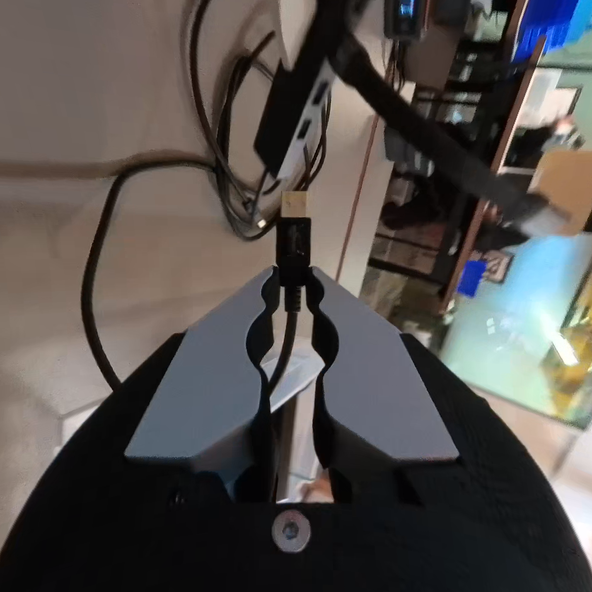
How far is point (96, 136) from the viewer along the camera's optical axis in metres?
0.18

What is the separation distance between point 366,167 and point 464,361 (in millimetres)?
3920

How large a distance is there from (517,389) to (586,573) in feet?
14.63

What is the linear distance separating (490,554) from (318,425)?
37mm

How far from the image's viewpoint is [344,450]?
0.07 meters

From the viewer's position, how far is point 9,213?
0.16 meters

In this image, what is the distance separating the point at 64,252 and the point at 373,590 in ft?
0.69

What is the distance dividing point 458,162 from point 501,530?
12.7cm

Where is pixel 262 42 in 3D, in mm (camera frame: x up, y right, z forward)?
(199, -27, 263)

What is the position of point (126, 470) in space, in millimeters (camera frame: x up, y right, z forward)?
(-32, -32, 62)

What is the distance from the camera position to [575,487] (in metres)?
3.52

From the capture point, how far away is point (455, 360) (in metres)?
3.92

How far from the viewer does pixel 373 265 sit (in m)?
2.18

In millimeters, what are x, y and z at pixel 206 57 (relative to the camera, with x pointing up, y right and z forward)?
(162, -60, 227)

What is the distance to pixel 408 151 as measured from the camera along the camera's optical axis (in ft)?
1.84

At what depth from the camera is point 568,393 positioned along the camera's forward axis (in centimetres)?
347.0

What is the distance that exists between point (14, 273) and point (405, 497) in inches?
8.00

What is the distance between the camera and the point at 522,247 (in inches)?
133.85
